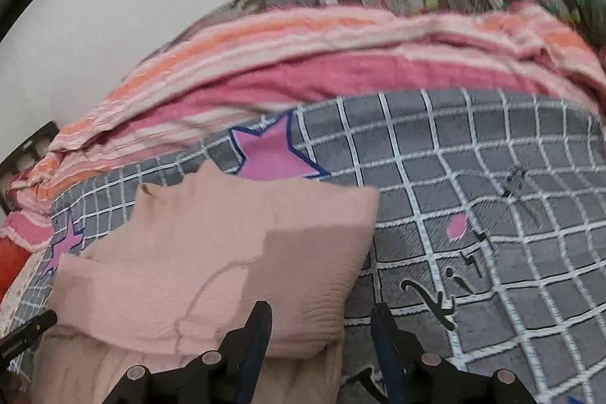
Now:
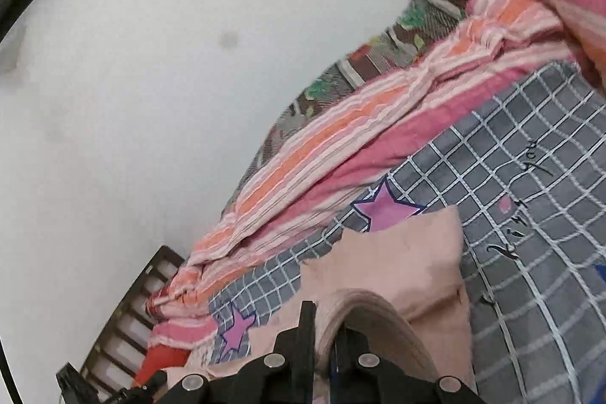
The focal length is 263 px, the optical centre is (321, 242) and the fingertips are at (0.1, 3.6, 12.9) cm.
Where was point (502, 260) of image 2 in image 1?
[425, 320]
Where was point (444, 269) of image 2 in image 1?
[322, 282]
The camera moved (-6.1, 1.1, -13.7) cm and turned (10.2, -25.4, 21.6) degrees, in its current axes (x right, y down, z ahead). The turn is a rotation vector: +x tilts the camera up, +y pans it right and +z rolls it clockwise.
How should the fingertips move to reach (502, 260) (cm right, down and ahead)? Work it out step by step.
Match in image 1: (425, 320)
Lens distortion: too large to triangulate
Depth: about 22.8 cm
Right of the camera: about 19.1 cm
Down from the camera: about 1.9 cm
Offset = (right, down, depth) - fingertips = (19.1, 1.9, 22.8) - (0.1, 3.6, 12.9) = (19.0, -1.7, 9.9) cm
If I closed now, would that point be between the fingertips? no
